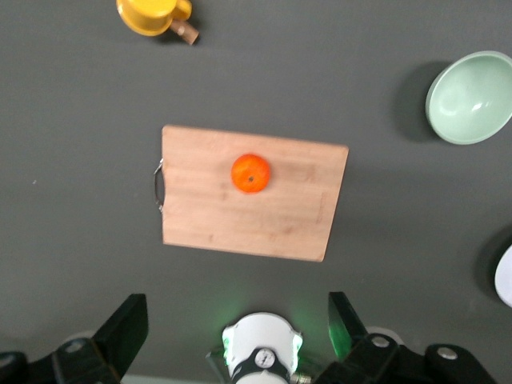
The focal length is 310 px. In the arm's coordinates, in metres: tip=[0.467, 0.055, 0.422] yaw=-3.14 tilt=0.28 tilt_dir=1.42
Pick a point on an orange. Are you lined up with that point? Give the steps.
Orange: at (251, 168)
Spot straight below the gripper: (261, 146)
Error right in the picture ≈ -0.015 m
Error up in the picture ≈ -0.025 m
Picture right, in the arm's axes = (cos(yaw), sin(yaw)) = (cos(-3.14), sin(-3.14)) = (-1.000, -0.002)
Picture up, in the arm's axes = (-sin(yaw), cos(yaw)) = (0.002, -1.000)
Move = error right * picture right + error up * picture up = -0.015 * (-1.000, -0.002) + (-0.025) * (0.002, -1.000) = (0.015, 0.025) m
New position = tip + move = (0.467, 0.055) + (0.015, 0.025) = (0.482, 0.080) m
Length of the move = sqrt(0.015^2 + 0.025^2) = 0.029 m
Lined up (within 0.02 m)? 0.029 >= 0.02, so no
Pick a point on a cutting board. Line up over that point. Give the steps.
Cutting board: at (283, 220)
Spot straight below the gripper: (261, 146)
Error right in the picture ≈ 0.041 m
Error up in the picture ≈ -0.146 m
Picture right, in the arm's axes = (cos(yaw), sin(yaw)) = (cos(-3.14), sin(-3.14)) = (-1.000, -0.002)
Picture up, in the arm's axes = (-sin(yaw), cos(yaw)) = (0.002, -1.000)
Move = error right * picture right + error up * picture up = 0.041 * (-1.000, -0.002) + (-0.146) * (0.002, -1.000) = (-0.041, 0.146) m
New position = tip + move = (0.467, 0.055) + (-0.041, 0.146) = (0.426, 0.201) m
Length of the move = sqrt((-0.041)^2 + 0.146^2) = 0.152 m
Lined up to begin with (within 0.02 m)? 0.152 >= 0.02, so no
